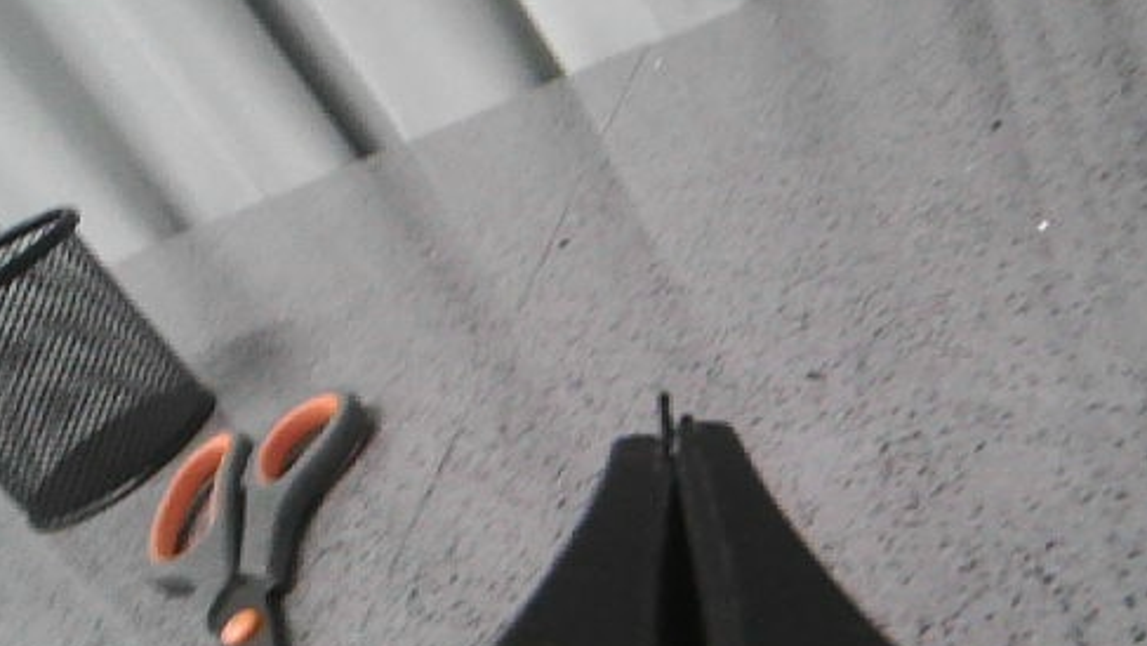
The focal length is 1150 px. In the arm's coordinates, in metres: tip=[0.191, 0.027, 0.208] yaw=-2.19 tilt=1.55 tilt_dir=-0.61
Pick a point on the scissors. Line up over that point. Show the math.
Scissors: at (227, 531)
Going straight down, the gripper lands: below the image
Error right in the image ≈ -0.191 m
Error up in the image ≈ 0.196 m
Image right, in the arm's axes = (cos(yaw), sin(yaw)) = (cos(-2.19), sin(-2.19)) = (-0.580, -0.814)
Image up, in the arm's axes = (-sin(yaw), cos(yaw)) = (0.814, -0.580)
Move = error right · image right + error up · image up = -0.191 · (-0.580, -0.814) + 0.196 · (0.814, -0.580) = (0.270, 0.042) m
Goal = tip + move = (0.191, 0.027) + (0.270, 0.042) = (0.461, 0.069) m
Length of the move = √(0.270² + 0.042²) = 0.273 m
Lined up before the move (within 0.02 m)? 0.273 ≥ 0.02, so no
